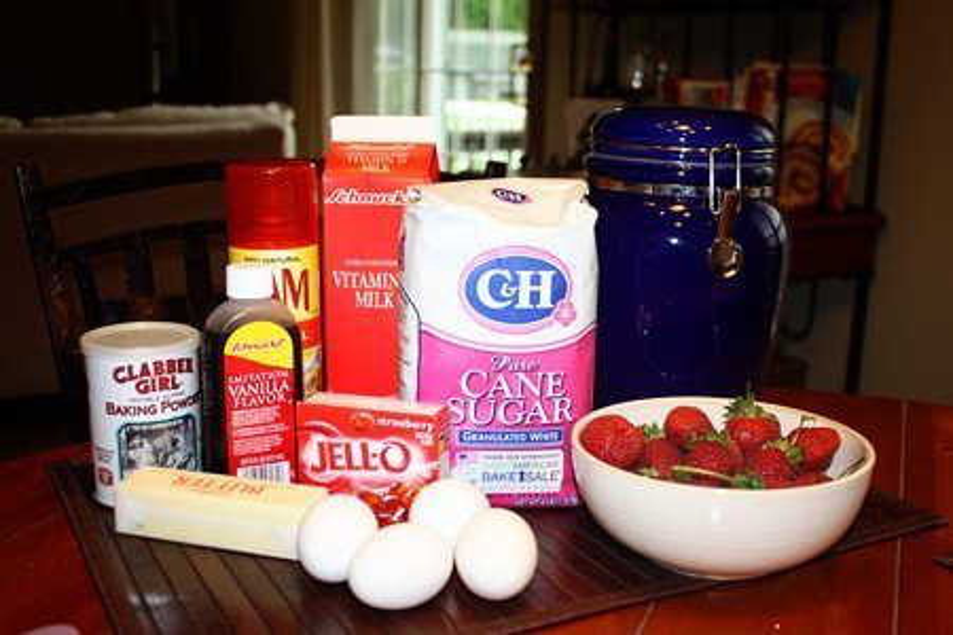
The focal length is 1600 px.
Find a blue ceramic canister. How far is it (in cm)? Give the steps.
Pixel: (685, 250)
Edge pixels: (682, 394), (685, 109)
Apparent size = √((685 − 682)² + (394 − 109)²) = 285 px
Real size ≈ 20.2 cm
Depth = focal length × real size ÷ apparent size = 1600 × 20.2 ÷ 285 = 113.4 cm
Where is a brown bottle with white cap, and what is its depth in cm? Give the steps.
Pixel: (250, 382)
Edge pixels: (250, 265), (250, 477)
Apparent size = 477 − 265 = 212 px
Real size ≈ 14.1 cm
Depth = focal length × real size ÷ apparent size = 1600 × 14.1 ÷ 212 = 106.4 cm
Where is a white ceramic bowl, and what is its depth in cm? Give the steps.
Pixel: (723, 511)
Edge pixels: (581, 494), (856, 511)
Apparent size = √((856 − 581)² + (511 − 494)²) = 276 px
Real size ≈ 16.6 cm
Depth = focal length × real size ÷ apparent size = 1600 × 16.6 ÷ 276 = 96.2 cm
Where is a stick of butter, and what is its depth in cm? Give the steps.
Pixel: (214, 511)
Edge pixels: (117, 500), (299, 519)
Apparent size = √((299 − 117)² + (519 − 500)²) = 183 px
Real size ≈ 11.6 cm
Depth = focal length × real size ÷ apparent size = 1600 × 11.6 ÷ 183 = 101.4 cm
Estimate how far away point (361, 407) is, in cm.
106.2
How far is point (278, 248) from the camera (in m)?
1.098
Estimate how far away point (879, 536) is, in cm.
106.1
